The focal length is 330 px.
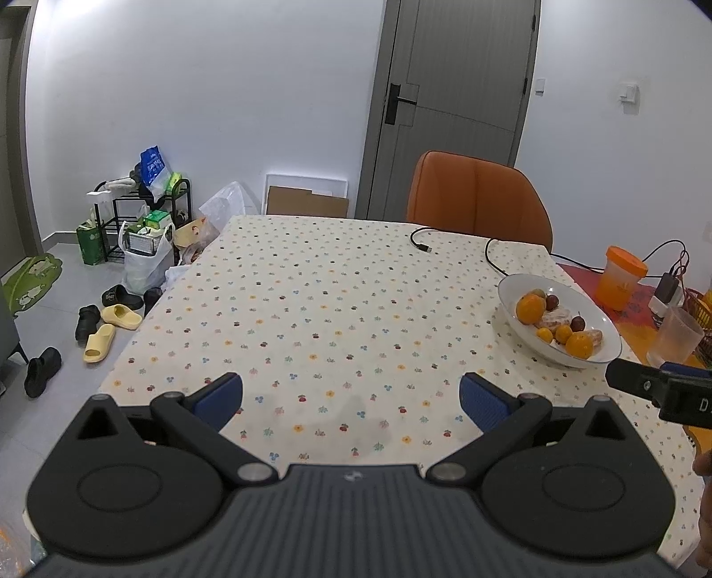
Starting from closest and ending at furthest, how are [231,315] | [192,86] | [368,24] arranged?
1. [231,315]
2. [368,24]
3. [192,86]

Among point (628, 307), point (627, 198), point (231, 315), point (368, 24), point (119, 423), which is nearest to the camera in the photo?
point (119, 423)

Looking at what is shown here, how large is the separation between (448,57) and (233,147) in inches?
50.48

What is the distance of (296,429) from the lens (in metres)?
0.252

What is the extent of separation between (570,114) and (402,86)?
2.858 ft

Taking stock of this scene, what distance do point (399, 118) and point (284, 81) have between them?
649 mm

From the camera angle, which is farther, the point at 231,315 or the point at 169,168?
the point at 169,168

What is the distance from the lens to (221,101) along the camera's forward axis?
1.476m

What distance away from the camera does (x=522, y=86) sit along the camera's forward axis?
1.440 metres

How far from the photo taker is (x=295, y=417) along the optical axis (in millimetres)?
262

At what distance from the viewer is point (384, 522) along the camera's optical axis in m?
0.046

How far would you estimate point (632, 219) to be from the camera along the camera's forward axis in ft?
2.777

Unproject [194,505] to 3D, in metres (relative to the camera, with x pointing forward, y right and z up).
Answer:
(0.045, -0.028, -0.037)

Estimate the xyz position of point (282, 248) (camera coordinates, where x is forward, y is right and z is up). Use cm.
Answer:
(52.1, -11.4, 7.7)

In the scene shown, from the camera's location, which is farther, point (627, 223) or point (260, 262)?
point (627, 223)

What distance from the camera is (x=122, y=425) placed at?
6.4 centimetres

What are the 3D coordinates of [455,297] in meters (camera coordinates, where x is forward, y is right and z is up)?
(0.458, 0.144, -0.001)

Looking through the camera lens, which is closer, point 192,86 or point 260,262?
point 260,262

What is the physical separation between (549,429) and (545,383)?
0.300 m

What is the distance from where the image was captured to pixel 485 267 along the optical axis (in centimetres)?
56.1

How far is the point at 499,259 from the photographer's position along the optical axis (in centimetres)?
60.4

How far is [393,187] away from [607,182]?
44.81 inches

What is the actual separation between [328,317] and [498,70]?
1.840 m
